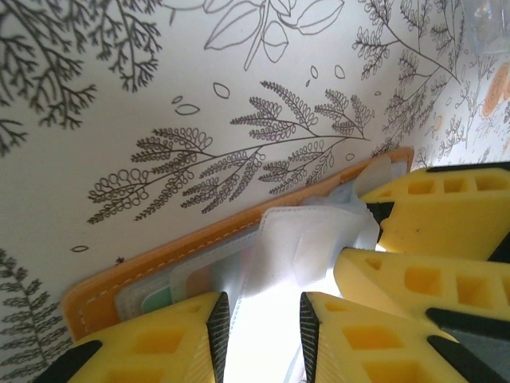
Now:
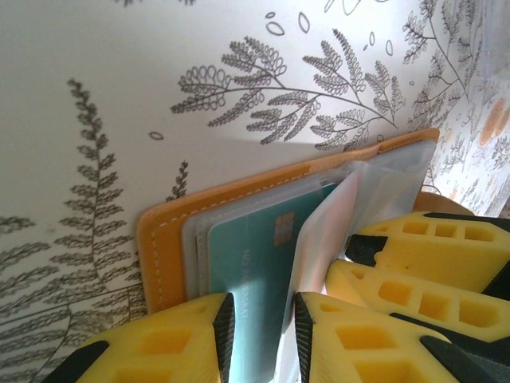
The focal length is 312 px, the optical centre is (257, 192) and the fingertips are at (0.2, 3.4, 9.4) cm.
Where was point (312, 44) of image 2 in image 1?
[238, 105]
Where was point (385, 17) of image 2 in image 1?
[325, 46]
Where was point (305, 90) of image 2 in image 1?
[242, 149]
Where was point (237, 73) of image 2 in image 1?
[153, 164]
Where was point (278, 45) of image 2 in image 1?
[195, 122]
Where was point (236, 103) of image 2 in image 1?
[161, 190]
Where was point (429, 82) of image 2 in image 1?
[402, 83]
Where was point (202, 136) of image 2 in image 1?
[131, 231]
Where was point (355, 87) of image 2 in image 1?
[304, 124]
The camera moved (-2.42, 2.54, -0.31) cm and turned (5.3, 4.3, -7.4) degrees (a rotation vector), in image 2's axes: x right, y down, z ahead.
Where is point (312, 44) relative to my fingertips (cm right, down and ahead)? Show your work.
Same point in image 1: (238, 105)
Lens distortion: small
Corrected for the turn = (238, 105) rotated by (-5.3, -4.3, 7.4) degrees = (224, 132)
Parallax in x = 224 - 312 = -88 px
Pixels from centre = 224 - 257 = -33 px
Depth = (focal length * move right - pixels from centre * move ahead) / parallax = (312 * (-2.42) - (-33) * (-0.31)) / (-88) = (-755.04 - 10.23) / (-88) = -765.27 / (-88) = 8.7 cm
Right of the camera = (x - centre x) * depth / focal length = (312 - 257) * 8.7 / 312 = 1.5 cm
Down from the camera = (y - centre y) * depth / focal length = (44 - 192) * 8.7 / 312 = -4.1 cm
From the fingertips = (right, down, depth) - fingertips = (1.5, -4.1, 8.7) - (0.2, 3.4, 9.4) = (1.3, -7.5, -0.7) cm
Between the fingers? no
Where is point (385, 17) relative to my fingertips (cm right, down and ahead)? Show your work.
Same point in image 1: (325, 46)
Lens distortion: small
Corrected for the turn = (325, 46) rotated by (-5.3, -4.3, 7.4) degrees = (314, 89)
Parallax in y = 89 - 17 = 72 px
Pixels from centre = 89 - 192 = -103 px
Depth = (focal length * move down - pixels from centre * move ahead) / parallax = (312 * 2.54 - (-103) * (-0.31)) / 72 = (792.48 - 31.93) / 72 = 760.55 / 72 = 10.6 cm
Right of the camera = (x - centre x) * depth / focal length = (385 - 257) * 10.6 / 312 = 4.3 cm
Down from the camera = (y - centre y) * depth / focal length = (17 - 192) * 10.6 / 312 = -5.9 cm
From the fingertips = (right, down, depth) - fingertips = (4.3, -5.9, 10.6) - (0.2, 3.4, 9.4) = (4.1, -9.3, 1.2) cm
Between the fingers? no
